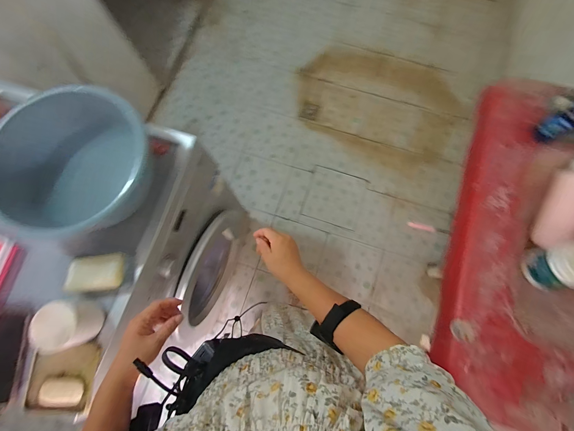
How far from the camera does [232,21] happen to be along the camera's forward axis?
166.5cm

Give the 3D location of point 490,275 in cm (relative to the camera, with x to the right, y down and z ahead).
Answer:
(44.1, 13.0, 56.2)

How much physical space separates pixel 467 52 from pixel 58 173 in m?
2.181

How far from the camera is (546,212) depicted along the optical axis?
25.79 inches

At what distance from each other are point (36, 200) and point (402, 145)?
1553mm

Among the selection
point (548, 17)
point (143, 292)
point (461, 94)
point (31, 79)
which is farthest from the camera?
point (461, 94)

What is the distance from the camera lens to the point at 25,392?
1.530 ft

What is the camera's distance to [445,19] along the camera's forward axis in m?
1.703

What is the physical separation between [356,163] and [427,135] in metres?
0.426

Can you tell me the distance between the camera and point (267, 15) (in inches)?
66.63

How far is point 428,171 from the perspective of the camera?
4.660 feet

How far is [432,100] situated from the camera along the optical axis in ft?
4.830

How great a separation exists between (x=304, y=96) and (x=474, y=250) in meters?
1.229

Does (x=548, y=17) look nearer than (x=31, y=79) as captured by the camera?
No

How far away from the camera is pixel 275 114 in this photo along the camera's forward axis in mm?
1512

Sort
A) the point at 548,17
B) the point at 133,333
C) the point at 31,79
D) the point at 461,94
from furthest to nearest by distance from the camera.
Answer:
the point at 461,94, the point at 548,17, the point at 31,79, the point at 133,333

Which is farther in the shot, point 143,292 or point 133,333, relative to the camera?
point 143,292

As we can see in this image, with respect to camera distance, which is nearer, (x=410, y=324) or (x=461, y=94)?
(x=410, y=324)

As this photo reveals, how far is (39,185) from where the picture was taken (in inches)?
21.07

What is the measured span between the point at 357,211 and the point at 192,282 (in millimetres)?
980

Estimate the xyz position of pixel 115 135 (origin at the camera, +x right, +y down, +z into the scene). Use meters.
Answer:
(-0.397, -0.185, 0.602)

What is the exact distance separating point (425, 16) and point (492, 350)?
2101 mm

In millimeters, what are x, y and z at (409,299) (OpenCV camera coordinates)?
(599, 414, 1274)
